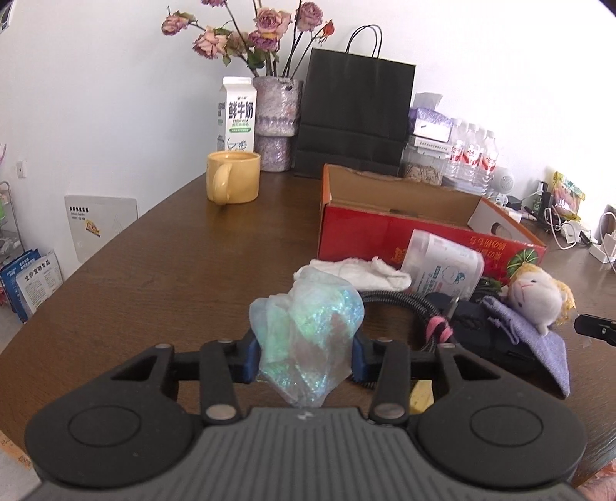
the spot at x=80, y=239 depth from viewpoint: 961 millimeters
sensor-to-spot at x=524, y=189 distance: 737 millimeters
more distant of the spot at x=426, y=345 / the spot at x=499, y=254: The spot at x=499, y=254
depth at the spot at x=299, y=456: 45 millimeters
